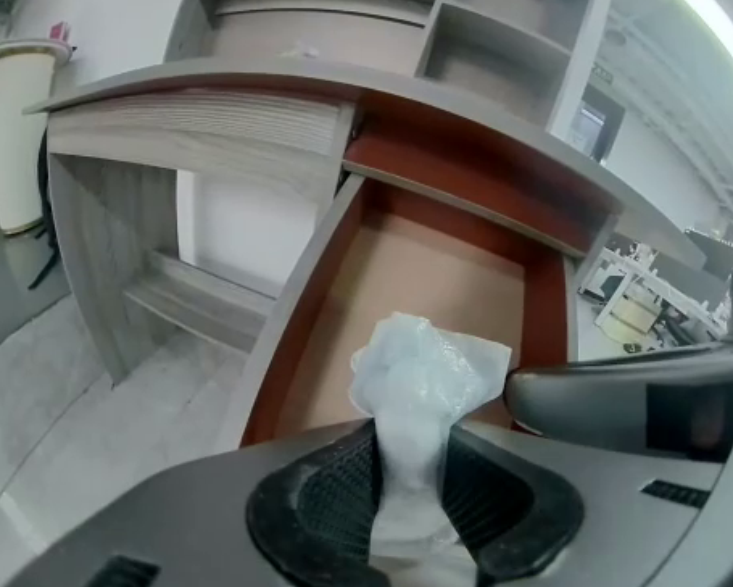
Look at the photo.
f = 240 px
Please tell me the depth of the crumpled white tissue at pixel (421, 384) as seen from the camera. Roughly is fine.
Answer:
90 mm, roughly.
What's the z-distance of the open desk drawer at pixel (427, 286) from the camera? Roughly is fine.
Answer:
Roughly 206 mm.
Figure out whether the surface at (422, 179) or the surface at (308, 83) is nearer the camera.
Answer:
The nearer one is the surface at (308, 83).
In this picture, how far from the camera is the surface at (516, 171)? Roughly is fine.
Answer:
It's roughly 149 mm from the lens.
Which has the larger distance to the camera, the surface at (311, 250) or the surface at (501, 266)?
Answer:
It would be the surface at (501, 266).
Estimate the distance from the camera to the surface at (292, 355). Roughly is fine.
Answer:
About 156 mm.
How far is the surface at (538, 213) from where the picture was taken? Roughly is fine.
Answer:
Its depth is about 149 mm.
